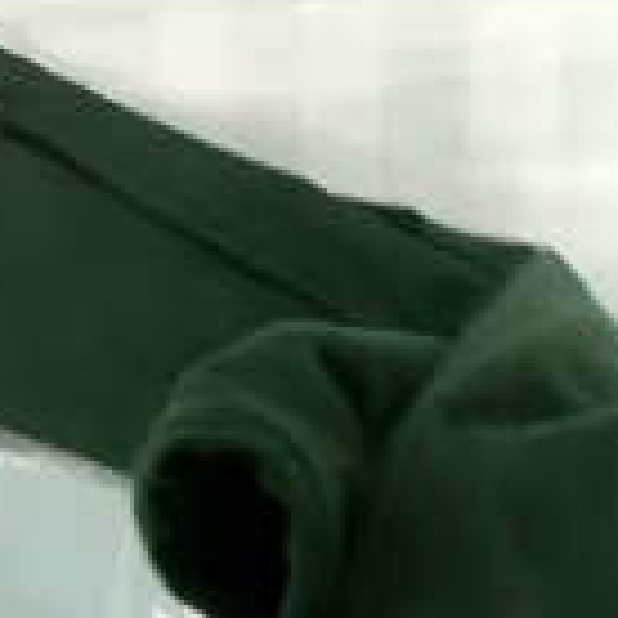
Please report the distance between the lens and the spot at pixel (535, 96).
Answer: 448 millimetres from the camera.
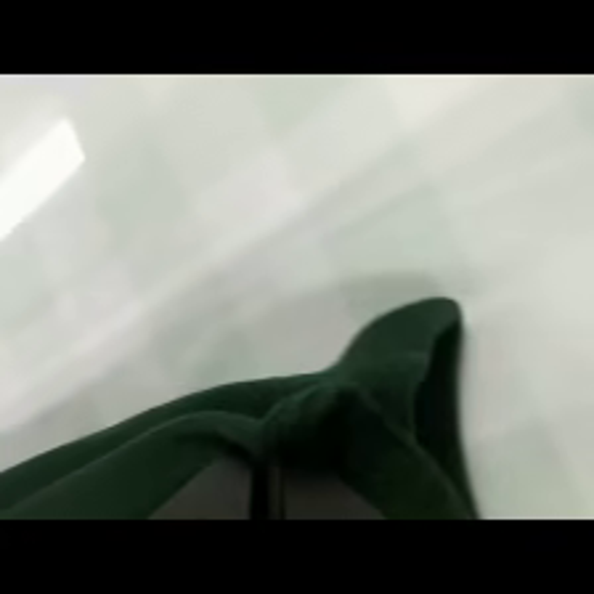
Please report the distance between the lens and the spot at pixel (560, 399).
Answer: 176 millimetres from the camera.
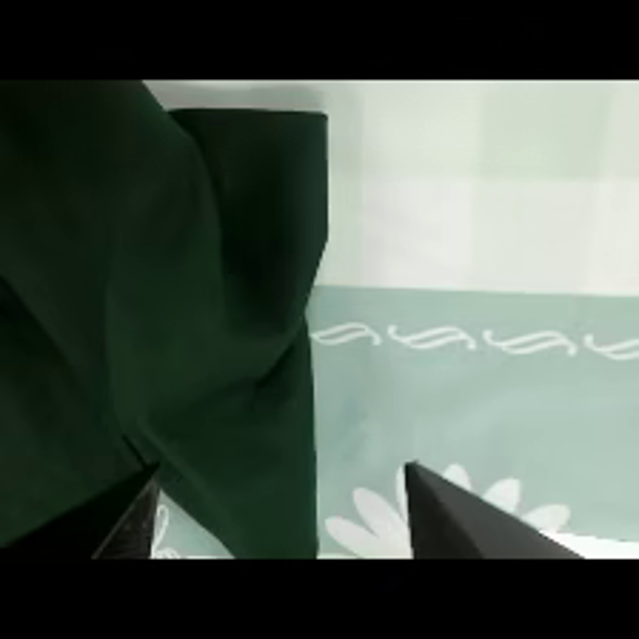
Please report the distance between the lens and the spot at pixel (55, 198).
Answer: 256 millimetres from the camera.
